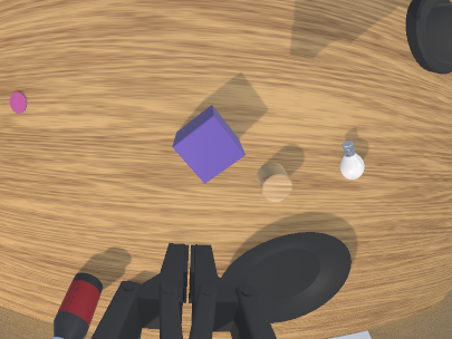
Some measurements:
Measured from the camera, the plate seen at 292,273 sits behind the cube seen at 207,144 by 4.9 inches.
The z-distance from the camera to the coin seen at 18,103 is 8.1 inches.
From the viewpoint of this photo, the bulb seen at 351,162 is 9.7 inches away.
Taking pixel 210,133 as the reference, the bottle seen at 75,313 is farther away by 1.9 inches.
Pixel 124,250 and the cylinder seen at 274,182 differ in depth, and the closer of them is the cylinder seen at 274,182.
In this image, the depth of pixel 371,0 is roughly 7.8 inches.
